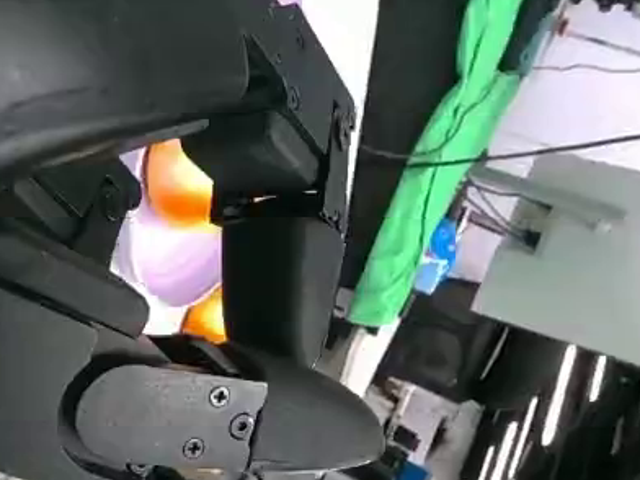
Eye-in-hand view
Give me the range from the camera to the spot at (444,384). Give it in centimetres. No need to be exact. 197
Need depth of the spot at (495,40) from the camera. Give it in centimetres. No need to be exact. 79
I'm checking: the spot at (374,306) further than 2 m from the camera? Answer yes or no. no
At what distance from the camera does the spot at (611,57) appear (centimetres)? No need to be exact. 173
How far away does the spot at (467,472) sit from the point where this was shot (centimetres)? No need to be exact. 446
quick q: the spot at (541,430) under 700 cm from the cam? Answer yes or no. yes
